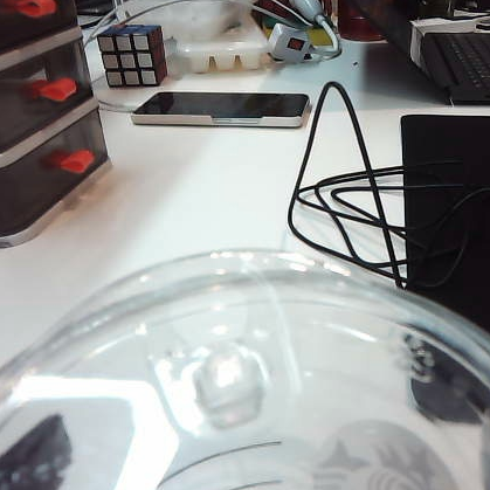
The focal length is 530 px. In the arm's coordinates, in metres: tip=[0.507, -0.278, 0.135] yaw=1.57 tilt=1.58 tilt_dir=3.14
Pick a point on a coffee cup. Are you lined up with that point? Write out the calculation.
Coffee cup: pixel (268, 398)
Spot straight below the gripper: below the image
Offset right in the image ≈ -0.020 m
Offset up in the image ≈ 0.087 m
Image right, in the arm's axes = (cos(yaw), sin(yaw)) = (cos(1.57), sin(1.57)) = (0.001, 1.000)
Image up, in the arm's axes = (-sin(yaw), cos(yaw)) = (-1.000, 0.001)
Move = offset right * image right + offset up * image up = -0.020 * (0.001, 1.000) + 0.087 * (-1.000, 0.001) = (-0.087, -0.020) m
New position = tip + move = (0.507, -0.278) + (-0.087, -0.020) = (0.420, -0.298) m
Distance to move = sqrt((-0.087)^2 + (-0.020)^2) = 0.089 m
Lined up (within 0.02 m)? 0.089 >= 0.02, so no
